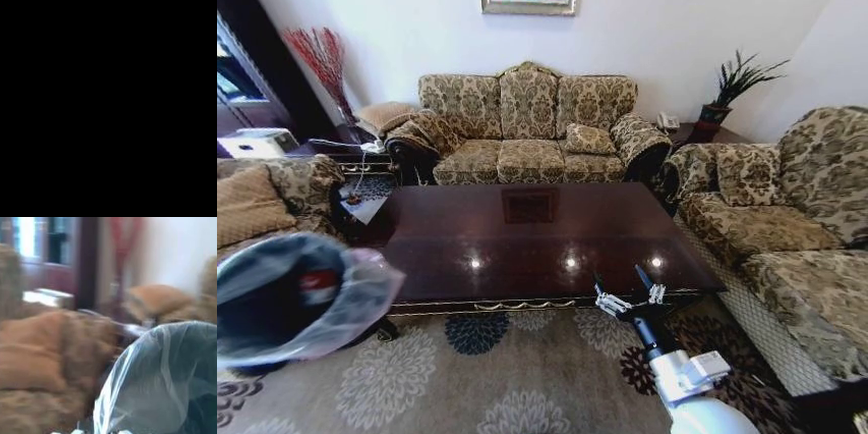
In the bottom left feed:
What distance separates the spot at pixel (65, 315) from the camera?
A. 1.3 feet
B. 4.8 feet
C. 9.3 feet
D. 2.4 feet
=> B
What distance separates the spot at pixel (26, 302) from the camera?
A. 5.6 feet
B. 11.5 feet
=> A
What distance separates the spot at pixel (54, 220) from the camera?
A. 9.0 feet
B. 14.9 feet
C. 24.5 feet
D. 40.4 feet
=> A
What distance separates the spot at pixel (129, 304) from the camera?
A. 15.4 feet
B. 7.9 feet
=> B
What distance separates the spot at pixel (158, 226) from the camera?
A. 16.8 feet
B. 4.2 feet
C. 8.4 feet
=> C
What distance separates the spot at pixel (44, 238) from the camera?
A. 2.4 feet
B. 4.6 feet
C. 1.2 feet
D. 9.0 feet
=> D
